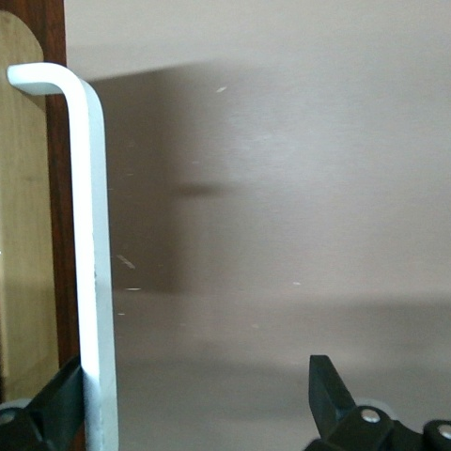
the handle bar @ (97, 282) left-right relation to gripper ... left
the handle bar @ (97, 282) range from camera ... 5 inches
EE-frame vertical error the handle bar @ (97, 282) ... up by 2 inches
